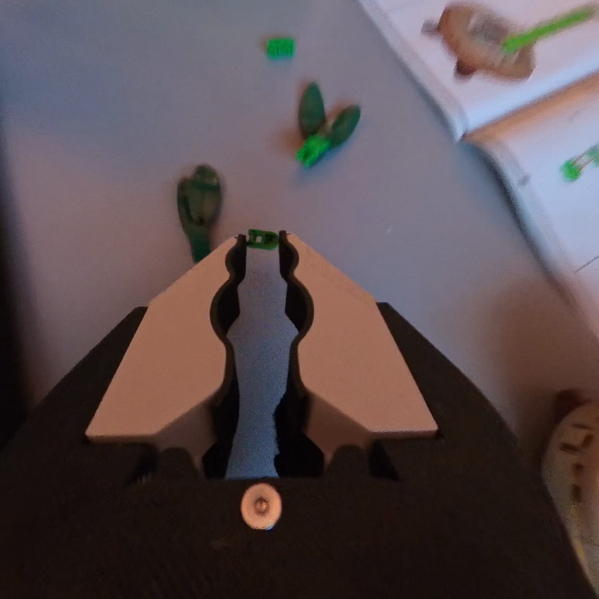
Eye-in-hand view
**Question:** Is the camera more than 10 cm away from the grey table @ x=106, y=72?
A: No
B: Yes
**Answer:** B

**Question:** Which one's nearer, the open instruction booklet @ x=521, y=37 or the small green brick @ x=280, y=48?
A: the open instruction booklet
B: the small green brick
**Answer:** B

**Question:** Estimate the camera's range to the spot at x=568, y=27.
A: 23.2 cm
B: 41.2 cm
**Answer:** A

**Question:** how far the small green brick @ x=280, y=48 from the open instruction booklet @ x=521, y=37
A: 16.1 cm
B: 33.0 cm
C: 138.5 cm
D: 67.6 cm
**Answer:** A

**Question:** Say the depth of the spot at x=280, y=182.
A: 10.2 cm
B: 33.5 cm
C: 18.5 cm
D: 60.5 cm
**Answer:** C

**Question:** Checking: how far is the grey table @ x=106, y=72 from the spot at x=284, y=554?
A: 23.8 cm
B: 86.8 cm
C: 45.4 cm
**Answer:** A

